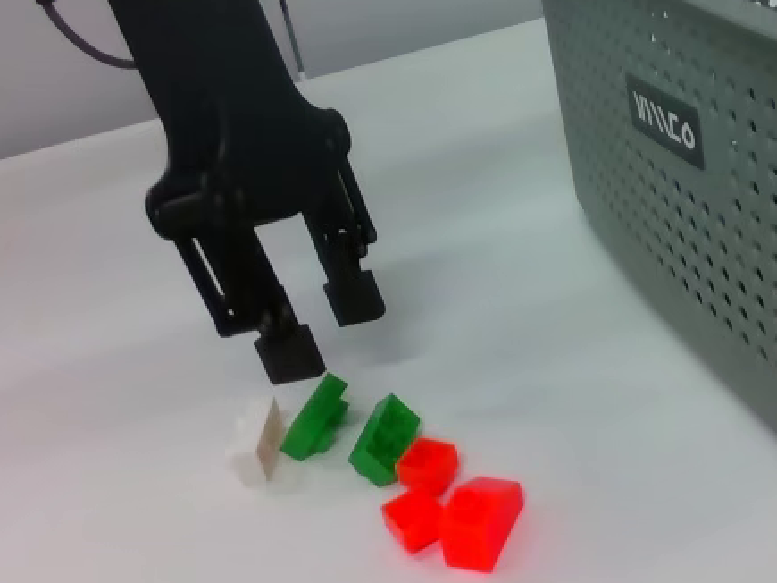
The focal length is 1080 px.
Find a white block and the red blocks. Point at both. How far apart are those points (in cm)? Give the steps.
White block: at (256, 446), depth ≈ 39.9 cm
Red blocks: at (454, 519), depth ≈ 35.2 cm
Difference across the image ≈ 7.8 cm
Depth difference = 39.9 − 35.2 = 4.7 cm
Total distance = √(difference across the image² + depth difference²) = √(7.8² + 4.7²) = 9.1 cm
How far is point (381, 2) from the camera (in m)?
0.829
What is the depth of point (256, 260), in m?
0.393
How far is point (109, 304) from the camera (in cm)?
53.5
